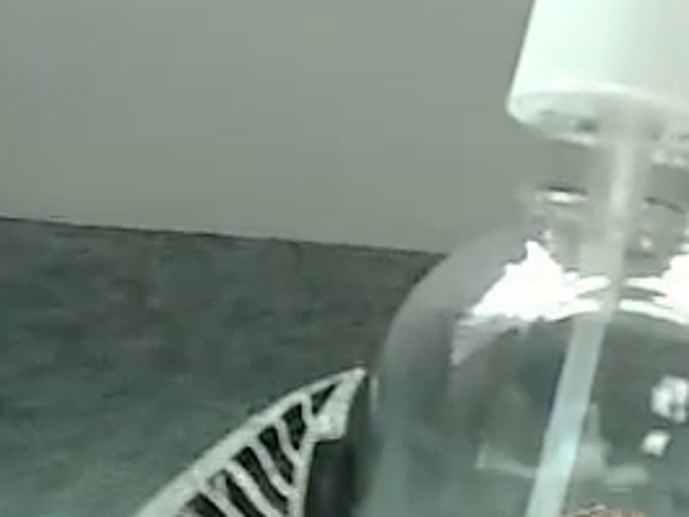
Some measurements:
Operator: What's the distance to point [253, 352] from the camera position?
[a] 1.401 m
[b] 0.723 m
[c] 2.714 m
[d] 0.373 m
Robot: [d] 0.373 m
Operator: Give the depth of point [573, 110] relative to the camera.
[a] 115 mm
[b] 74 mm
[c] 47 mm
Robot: [a] 115 mm
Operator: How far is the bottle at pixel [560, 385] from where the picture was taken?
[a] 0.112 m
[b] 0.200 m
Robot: [a] 0.112 m
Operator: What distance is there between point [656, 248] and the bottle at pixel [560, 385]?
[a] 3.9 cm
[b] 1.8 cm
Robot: [b] 1.8 cm
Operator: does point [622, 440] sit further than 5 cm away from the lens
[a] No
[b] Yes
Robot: [b] Yes
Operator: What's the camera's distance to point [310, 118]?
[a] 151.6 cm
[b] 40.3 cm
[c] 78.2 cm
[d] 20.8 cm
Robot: [b] 40.3 cm
